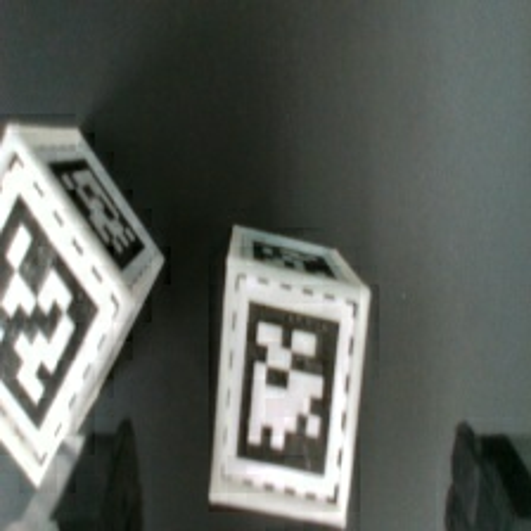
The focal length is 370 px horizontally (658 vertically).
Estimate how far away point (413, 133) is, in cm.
10.7
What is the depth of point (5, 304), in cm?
7.4
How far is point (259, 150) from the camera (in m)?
0.104
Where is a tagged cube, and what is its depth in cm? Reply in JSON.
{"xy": [295, 314], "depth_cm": 7.8}
